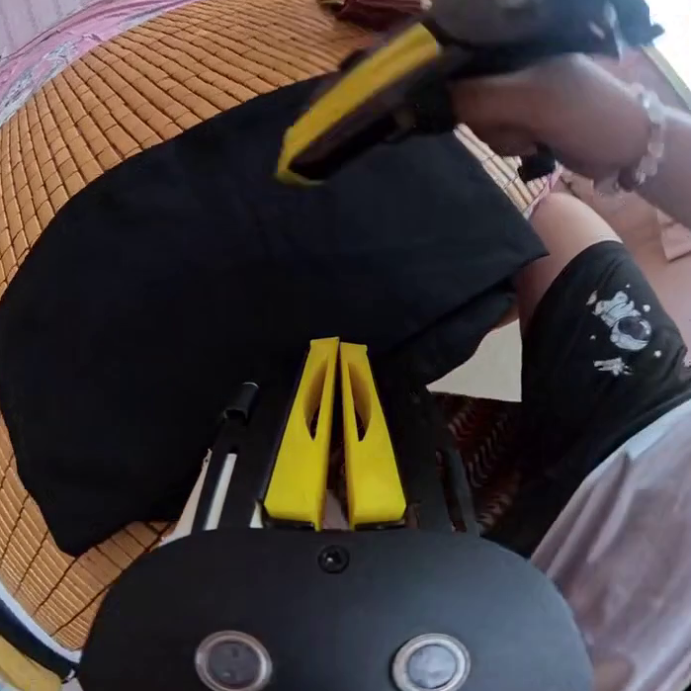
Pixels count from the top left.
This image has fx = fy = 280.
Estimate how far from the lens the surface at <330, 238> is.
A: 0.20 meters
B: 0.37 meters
A
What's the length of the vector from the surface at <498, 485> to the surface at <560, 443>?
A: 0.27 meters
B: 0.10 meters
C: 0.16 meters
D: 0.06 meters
B
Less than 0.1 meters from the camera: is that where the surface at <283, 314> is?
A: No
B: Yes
A
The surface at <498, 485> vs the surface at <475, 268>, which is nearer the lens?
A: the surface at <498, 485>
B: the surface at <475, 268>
B
